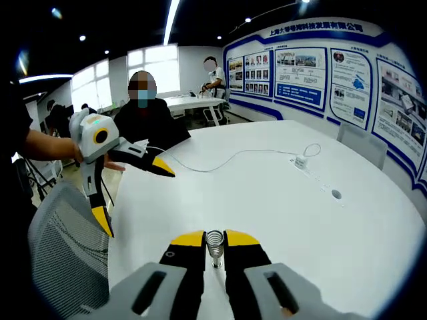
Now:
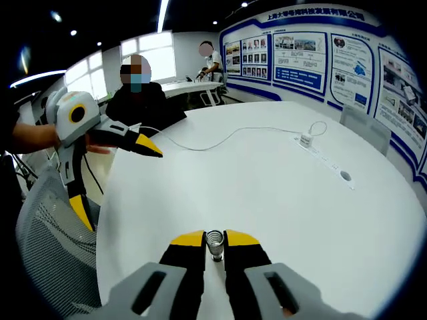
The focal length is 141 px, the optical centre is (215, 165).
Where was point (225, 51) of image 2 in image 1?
[229, 67]
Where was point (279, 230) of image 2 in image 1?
[270, 242]
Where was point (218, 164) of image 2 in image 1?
[220, 185]
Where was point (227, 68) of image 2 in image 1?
[230, 83]
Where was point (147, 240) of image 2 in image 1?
[158, 248]
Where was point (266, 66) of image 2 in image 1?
[268, 82]
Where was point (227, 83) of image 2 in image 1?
[230, 98]
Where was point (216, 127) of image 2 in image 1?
[218, 149]
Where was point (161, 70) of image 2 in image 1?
[165, 83]
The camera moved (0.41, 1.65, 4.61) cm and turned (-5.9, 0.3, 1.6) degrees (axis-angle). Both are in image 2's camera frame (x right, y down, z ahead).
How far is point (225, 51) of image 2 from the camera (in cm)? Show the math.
Match in image 1: (229, 67)
Lens distortion: too large to triangulate
Depth by eye: about 324.0 cm
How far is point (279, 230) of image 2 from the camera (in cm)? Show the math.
Match in image 1: (270, 242)
Lens distortion: too large to triangulate
Depth by eye: about 19.0 cm
